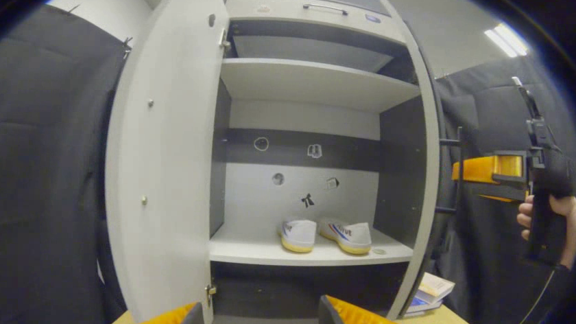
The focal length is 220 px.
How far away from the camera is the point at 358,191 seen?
0.713 metres

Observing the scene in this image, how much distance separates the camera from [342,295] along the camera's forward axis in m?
0.503

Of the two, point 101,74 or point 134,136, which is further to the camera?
point 101,74

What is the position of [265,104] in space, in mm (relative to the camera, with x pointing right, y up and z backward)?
(-72, 221, -715)

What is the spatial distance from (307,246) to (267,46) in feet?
2.144

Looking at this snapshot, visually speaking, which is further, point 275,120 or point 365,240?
point 275,120

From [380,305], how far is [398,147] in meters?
0.522

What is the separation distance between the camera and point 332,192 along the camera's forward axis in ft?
2.317

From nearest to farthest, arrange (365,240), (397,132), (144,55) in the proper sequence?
1. (144,55)
2. (365,240)
3. (397,132)

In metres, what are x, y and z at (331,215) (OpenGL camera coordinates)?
(0.149, -0.196, -0.701)

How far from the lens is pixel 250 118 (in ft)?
2.322

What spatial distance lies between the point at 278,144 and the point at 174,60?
51.3cm

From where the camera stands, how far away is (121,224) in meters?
0.126

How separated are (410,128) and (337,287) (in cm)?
57.0

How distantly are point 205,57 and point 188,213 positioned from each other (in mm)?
305

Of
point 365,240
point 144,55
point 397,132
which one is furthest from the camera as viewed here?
point 397,132

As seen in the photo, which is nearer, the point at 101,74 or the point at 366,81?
the point at 366,81

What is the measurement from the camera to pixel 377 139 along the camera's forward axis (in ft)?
2.402

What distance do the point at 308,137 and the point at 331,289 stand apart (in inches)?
21.35

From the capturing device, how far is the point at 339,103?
0.702 meters

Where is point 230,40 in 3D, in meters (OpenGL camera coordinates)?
(-0.144, 0.399, -0.515)

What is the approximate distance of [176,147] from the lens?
252 mm

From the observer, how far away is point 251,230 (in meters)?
0.599
